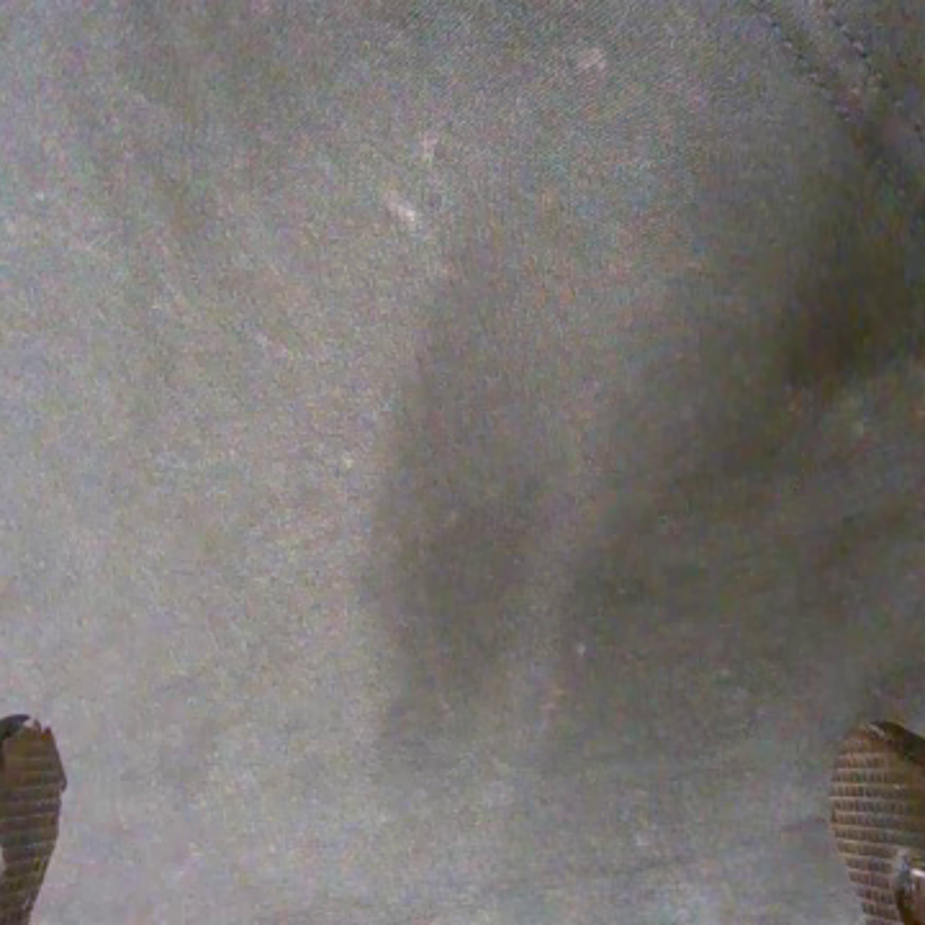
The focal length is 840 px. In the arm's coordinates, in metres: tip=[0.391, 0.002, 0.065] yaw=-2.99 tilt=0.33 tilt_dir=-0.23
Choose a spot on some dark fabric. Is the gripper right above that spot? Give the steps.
Dark fabric: pixel (461, 409)
Spot straight below the gripper: (560, 530)
Offset right in the picture ≈ -0.020 m
Offset up in the picture ≈ 0.021 m
Picture right, in the arm's axes = (cos(yaw), sin(yaw)) = (cos(-2.99), sin(-2.99)) = (-0.989, -0.151)
Picture up, in the arm's axes = (-sin(yaw), cos(yaw)) = (0.151, -0.989)
Move = offset right × picture right + offset up × picture up = -0.020 × (-0.989, -0.151) + 0.021 × (0.151, -0.989) = (0.023, -0.018) m
New position = tip + move = (0.391, 0.002) + (0.023, -0.018) = (0.414, -0.016) m
Distance to move = √(0.023² + (-0.018)²) = 0.029 m
Lined up (within 0.02 m)? 0.029 ≥ 0.02, so no
